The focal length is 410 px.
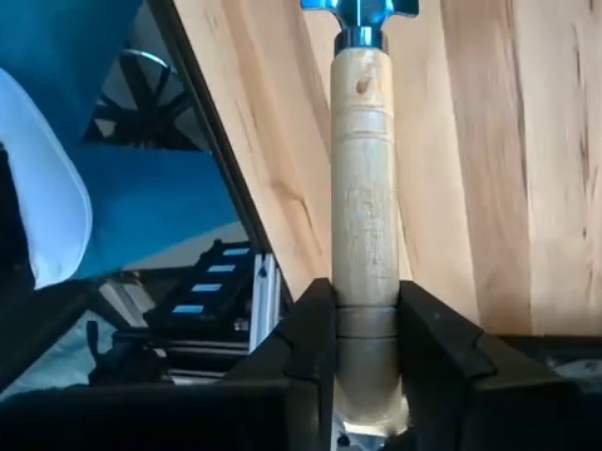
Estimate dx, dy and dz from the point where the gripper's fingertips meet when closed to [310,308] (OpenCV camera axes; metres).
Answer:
(-0.017, -0.001, -0.023)

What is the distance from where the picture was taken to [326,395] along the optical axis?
69mm

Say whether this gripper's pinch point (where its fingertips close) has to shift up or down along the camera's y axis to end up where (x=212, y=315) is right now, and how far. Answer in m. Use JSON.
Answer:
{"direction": "down", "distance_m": 0.096}

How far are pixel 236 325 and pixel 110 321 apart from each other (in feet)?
6.45

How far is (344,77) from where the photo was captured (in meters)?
0.10

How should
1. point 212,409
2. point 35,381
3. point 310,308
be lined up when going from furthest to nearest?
point 35,381
point 310,308
point 212,409

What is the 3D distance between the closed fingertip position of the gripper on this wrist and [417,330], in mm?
31

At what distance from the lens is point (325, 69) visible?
0.956 ft

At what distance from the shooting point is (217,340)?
0.49 metres

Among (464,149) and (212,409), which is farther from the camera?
(464,149)

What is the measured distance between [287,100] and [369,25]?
21.8 cm

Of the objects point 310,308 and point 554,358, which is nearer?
point 310,308

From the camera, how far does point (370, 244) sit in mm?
96

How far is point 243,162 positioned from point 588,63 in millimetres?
263

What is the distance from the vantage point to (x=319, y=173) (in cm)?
33.9

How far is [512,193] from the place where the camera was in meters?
0.29

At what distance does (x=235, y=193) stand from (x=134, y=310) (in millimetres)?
2027

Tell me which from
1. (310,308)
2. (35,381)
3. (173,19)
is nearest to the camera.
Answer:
(310,308)

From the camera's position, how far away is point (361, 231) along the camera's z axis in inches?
3.82

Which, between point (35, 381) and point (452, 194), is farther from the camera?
point (35, 381)

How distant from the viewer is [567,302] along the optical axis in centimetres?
32.1

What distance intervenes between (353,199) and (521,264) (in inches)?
10.96

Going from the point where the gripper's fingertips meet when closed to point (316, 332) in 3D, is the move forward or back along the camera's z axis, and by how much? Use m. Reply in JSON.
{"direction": "back", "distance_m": 0.035}

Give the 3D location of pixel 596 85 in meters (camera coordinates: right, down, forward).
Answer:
(0.185, -0.088, 0.238)

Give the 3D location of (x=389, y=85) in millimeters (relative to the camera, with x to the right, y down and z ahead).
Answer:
(23, -37, 105)

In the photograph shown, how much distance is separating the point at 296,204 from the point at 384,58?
262 millimetres

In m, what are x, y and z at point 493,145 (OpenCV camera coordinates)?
(0.137, -0.057, 0.278)
